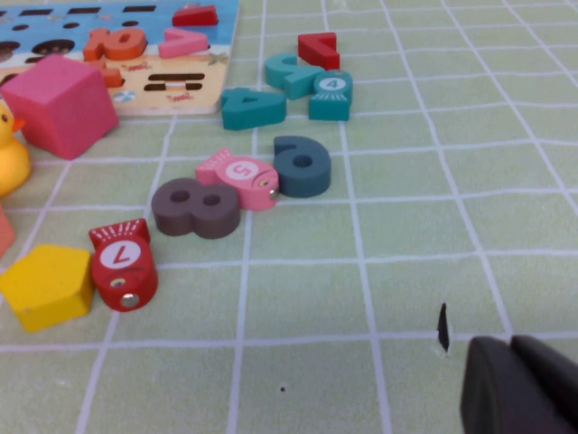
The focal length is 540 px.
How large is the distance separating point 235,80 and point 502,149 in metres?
0.107

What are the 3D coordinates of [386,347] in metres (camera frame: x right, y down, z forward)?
(0.024, 0.029, 0.126)

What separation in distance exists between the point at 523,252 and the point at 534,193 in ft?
0.092

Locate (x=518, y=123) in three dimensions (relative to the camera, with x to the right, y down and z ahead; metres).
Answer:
(0.086, -0.036, 0.199)

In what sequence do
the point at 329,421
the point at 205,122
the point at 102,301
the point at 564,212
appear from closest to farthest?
the point at 329,421
the point at 102,301
the point at 564,212
the point at 205,122

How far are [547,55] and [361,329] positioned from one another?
0.180 m

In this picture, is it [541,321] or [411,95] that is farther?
[411,95]

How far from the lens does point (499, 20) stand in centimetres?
27.2

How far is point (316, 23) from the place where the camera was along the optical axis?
0.880 feet

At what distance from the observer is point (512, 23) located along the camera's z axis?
26.9 cm

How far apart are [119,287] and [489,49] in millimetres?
199

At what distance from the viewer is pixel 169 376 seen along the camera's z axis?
12.0 cm

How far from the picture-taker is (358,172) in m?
0.177

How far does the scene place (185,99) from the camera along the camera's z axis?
0.680ft

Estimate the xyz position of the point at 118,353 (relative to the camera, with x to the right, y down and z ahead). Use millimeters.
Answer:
(-37, 30, 125)

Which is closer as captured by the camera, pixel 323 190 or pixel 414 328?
pixel 414 328

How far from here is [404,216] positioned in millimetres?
160

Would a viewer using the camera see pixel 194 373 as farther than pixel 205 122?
No

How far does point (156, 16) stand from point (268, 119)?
10.8 centimetres

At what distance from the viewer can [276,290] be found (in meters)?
0.139

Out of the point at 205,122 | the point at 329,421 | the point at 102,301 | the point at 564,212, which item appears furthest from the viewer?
the point at 205,122

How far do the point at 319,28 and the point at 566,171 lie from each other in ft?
0.451

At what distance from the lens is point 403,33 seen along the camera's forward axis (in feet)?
0.849
